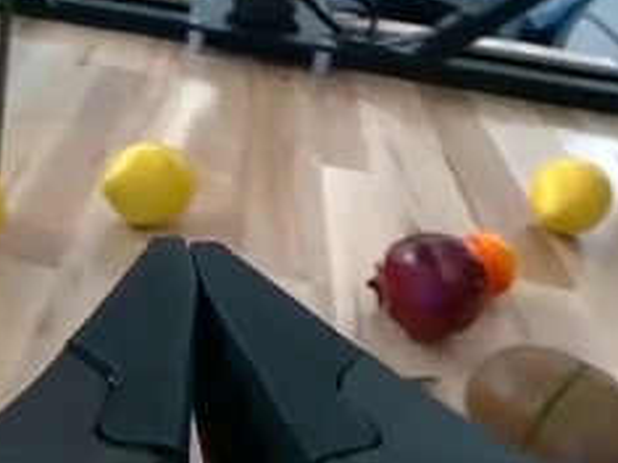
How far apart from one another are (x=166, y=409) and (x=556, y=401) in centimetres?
29.8

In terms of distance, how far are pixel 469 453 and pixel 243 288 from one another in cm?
3.3

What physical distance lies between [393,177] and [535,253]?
0.098m

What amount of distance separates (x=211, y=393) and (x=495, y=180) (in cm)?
53.8

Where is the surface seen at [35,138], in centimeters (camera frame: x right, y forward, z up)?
(-17.0, 51.1, 5.7)

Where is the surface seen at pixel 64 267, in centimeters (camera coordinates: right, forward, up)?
(-11.7, 40.0, -1.8)

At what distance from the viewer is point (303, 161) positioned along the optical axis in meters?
0.567

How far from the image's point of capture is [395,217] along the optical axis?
0.531 m

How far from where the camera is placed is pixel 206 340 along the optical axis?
0.087 m

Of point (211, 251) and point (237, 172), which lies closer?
point (211, 251)

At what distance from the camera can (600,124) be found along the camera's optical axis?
75.1 centimetres

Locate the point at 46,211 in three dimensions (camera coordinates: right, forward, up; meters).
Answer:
(-0.140, 0.441, 0.010)

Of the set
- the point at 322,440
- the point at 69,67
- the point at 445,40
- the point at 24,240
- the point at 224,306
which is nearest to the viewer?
the point at 322,440

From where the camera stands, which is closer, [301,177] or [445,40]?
[301,177]

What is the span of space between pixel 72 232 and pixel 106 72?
238 mm

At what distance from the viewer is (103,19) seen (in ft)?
2.348

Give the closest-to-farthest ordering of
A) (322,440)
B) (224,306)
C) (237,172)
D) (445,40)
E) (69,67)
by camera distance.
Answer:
(322,440), (224,306), (237,172), (69,67), (445,40)

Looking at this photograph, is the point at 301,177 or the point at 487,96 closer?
the point at 301,177

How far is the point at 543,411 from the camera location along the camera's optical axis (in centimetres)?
34.1

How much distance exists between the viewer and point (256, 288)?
9.0cm

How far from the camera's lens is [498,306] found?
47.2 centimetres

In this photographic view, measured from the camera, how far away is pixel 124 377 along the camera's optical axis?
0.069 m

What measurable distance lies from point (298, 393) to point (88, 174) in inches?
17.28
